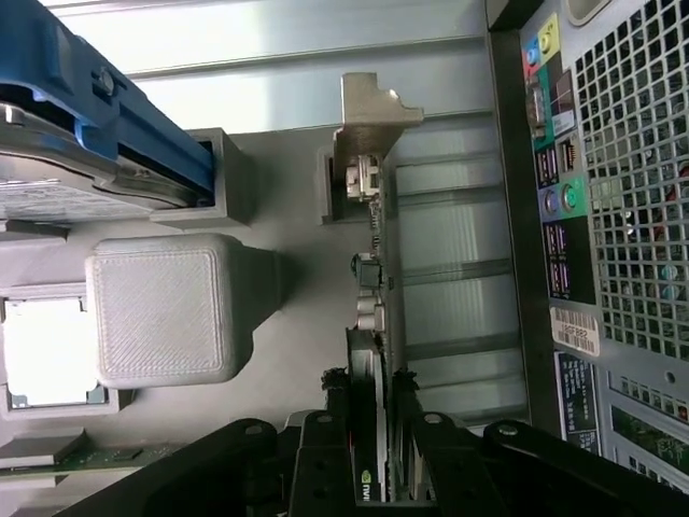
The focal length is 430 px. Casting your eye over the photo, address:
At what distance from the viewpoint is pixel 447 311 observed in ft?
0.722

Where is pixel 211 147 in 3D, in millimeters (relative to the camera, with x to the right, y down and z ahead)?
(-56, -50, 180)

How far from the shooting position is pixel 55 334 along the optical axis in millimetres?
202

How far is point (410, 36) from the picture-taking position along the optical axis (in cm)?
21.8

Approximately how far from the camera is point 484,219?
0.718 feet

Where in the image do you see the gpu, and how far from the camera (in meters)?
(374, 313), 0.147 meters

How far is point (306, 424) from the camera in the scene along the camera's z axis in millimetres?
105

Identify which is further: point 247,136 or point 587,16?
point 247,136

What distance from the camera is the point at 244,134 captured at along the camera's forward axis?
21.8 centimetres

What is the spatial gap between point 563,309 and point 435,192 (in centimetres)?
8.3

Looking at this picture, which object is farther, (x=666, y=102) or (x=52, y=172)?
(x=666, y=102)

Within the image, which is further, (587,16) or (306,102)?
(306,102)

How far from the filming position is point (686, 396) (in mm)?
131

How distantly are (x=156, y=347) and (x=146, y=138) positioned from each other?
0.219 feet

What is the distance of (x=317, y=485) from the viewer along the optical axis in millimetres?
77

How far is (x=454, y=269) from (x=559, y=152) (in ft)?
0.239

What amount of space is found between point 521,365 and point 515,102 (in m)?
0.133

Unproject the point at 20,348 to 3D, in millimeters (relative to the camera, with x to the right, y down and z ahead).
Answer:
(-155, 41, 202)
